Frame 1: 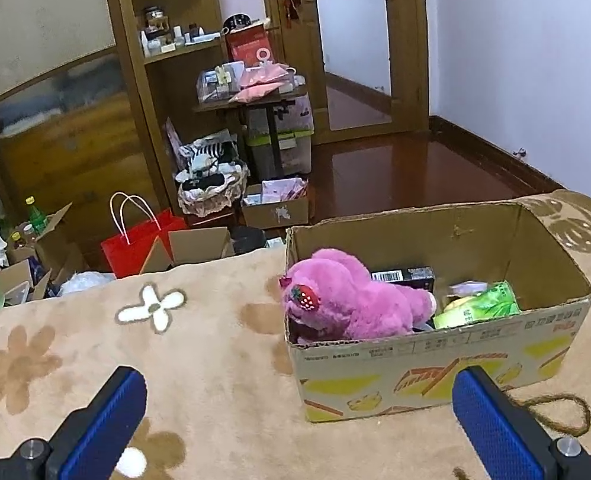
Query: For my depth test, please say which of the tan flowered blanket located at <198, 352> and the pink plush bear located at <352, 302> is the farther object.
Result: tan flowered blanket
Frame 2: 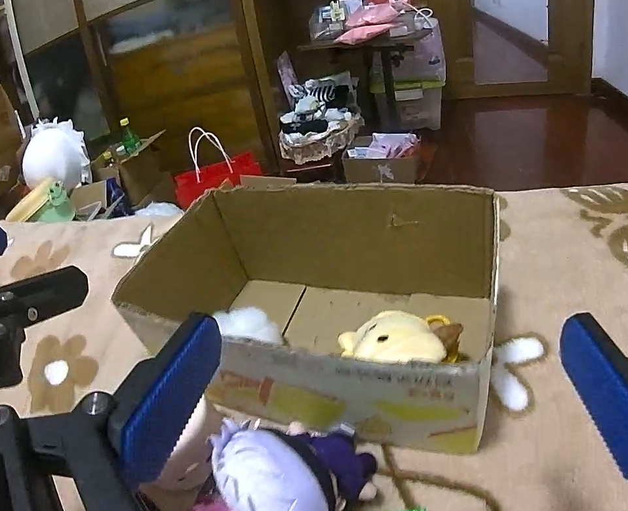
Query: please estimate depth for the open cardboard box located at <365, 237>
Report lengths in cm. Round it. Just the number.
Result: 31
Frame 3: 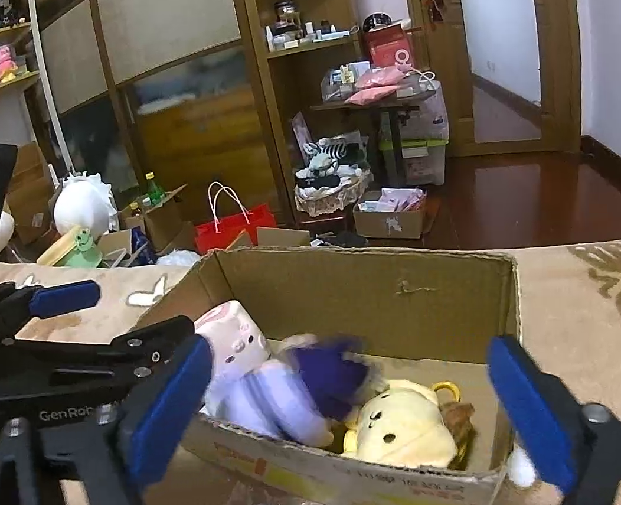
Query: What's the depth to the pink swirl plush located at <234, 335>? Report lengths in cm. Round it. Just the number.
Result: 25
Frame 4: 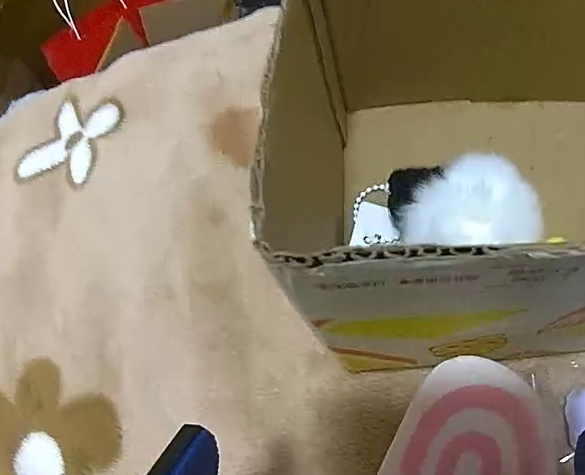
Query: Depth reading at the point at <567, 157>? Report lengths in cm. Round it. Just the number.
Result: 20
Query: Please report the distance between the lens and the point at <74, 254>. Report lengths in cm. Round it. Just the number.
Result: 26
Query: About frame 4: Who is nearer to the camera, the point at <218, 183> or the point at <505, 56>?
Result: point at <505, 56>
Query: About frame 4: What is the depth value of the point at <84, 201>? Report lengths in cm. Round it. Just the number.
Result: 27
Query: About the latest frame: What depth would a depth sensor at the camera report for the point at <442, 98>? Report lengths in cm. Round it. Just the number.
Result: 23
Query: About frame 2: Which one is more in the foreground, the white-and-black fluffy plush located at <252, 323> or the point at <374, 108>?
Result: white-and-black fluffy plush located at <252, 323>
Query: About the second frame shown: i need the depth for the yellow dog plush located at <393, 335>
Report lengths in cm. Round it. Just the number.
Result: 23
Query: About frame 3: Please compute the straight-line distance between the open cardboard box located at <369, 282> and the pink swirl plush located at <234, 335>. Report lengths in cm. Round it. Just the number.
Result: 10
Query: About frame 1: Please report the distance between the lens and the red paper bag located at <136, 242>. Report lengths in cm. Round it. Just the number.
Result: 86
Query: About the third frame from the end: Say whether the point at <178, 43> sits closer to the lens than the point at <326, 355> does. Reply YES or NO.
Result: NO
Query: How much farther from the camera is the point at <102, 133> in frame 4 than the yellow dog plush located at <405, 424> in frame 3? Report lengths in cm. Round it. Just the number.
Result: 12
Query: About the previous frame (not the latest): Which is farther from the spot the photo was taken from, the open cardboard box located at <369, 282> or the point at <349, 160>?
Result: point at <349, 160>
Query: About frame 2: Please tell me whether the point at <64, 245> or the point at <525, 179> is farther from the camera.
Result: point at <525, 179>
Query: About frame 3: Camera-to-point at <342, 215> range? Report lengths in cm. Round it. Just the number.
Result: 127
